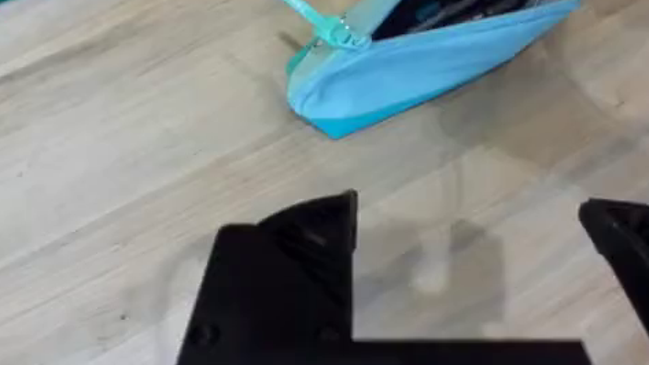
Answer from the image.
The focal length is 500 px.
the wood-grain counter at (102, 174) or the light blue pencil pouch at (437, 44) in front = the light blue pencil pouch
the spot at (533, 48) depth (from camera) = 433 mm
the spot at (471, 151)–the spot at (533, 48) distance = 114 mm
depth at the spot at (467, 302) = 397 mm
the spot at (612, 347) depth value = 398 mm
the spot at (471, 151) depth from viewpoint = 416 mm
